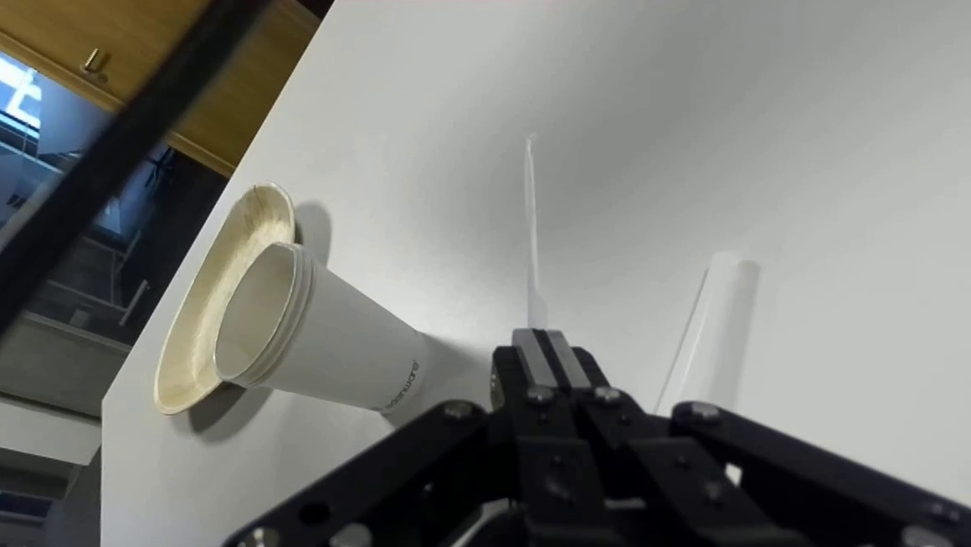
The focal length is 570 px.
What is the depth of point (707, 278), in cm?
22.7
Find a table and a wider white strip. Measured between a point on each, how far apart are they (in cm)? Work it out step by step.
Table: pixel (845, 123), depth ≈ 21.2 cm
Wider white strip: pixel (716, 327), depth ≈ 21.6 cm
Difference across the image ≈ 8.8 cm
Depth difference = 21.6 - 21.2 = 0.4 cm
Distance = sqrt(difference across the image^2 + depth difference^2) = sqrt(8.8^2 + 0.4^2) = 8.8 cm
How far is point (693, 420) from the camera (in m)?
0.118
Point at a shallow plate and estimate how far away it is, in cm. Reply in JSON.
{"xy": [188, 353], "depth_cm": 62.0}
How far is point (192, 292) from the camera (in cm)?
65.9
